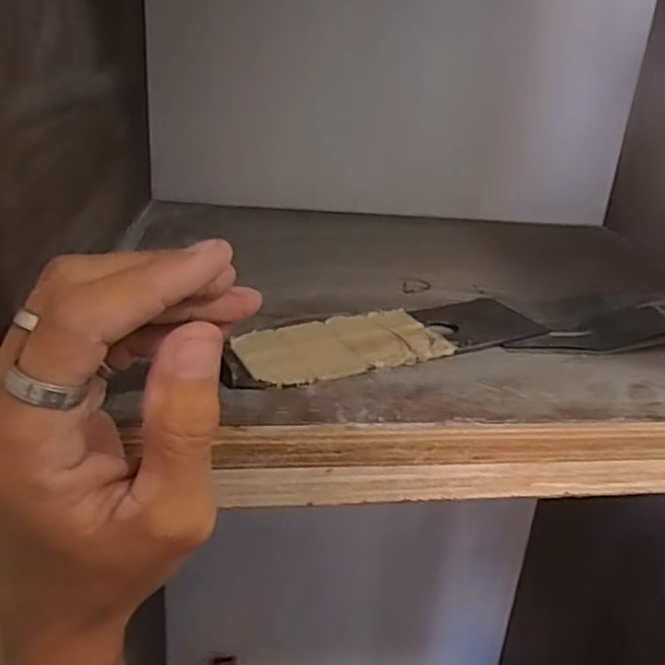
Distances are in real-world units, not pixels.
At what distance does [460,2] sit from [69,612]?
486mm

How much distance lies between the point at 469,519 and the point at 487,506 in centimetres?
2.5

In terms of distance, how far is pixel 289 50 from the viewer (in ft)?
1.673

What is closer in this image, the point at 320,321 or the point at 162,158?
the point at 320,321

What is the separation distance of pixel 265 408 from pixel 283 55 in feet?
1.148

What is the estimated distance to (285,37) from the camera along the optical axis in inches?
19.91

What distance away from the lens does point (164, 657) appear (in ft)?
2.414

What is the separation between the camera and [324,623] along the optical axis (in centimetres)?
76.5

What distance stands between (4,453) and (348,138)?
16.21 inches

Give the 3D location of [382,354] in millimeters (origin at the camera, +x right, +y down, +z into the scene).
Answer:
(24, 10, 306)

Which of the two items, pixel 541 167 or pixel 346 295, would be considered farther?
pixel 541 167

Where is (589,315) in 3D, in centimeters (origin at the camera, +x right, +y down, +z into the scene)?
(14.7, -1.0, 35.8)

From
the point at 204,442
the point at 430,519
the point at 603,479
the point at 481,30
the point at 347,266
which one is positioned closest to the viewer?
the point at 204,442

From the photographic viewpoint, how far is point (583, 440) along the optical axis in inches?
10.82

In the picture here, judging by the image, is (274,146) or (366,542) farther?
(366,542)

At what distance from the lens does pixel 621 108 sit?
21.06 inches

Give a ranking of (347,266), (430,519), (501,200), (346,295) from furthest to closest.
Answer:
1. (430,519)
2. (501,200)
3. (347,266)
4. (346,295)

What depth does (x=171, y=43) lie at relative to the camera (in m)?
0.493

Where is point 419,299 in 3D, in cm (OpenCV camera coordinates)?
(5.2, -1.9, 38.2)

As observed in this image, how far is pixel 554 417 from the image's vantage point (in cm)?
27.1

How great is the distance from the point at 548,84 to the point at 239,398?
41.1 centimetres

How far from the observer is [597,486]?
288 millimetres

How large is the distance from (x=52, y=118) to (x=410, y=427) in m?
0.194
